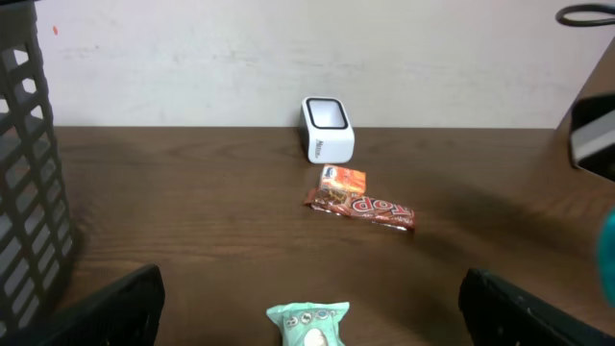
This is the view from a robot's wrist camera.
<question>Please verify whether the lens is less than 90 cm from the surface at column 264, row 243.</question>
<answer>Yes</answer>
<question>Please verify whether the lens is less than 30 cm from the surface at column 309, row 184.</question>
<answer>No</answer>
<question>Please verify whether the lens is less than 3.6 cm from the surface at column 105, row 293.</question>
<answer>No</answer>
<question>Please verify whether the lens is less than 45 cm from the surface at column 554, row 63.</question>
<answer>No</answer>
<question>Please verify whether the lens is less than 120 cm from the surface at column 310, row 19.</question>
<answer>Yes</answer>
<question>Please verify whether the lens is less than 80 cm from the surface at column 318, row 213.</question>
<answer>Yes</answer>
